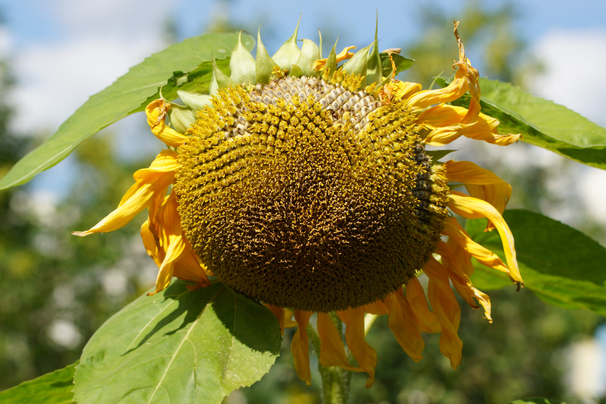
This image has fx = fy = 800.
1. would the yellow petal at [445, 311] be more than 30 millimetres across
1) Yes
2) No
2) No
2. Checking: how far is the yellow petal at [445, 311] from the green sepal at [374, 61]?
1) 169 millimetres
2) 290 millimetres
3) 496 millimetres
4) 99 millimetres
1) 169 millimetres
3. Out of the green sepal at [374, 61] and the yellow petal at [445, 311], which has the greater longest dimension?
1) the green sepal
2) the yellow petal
2) the yellow petal
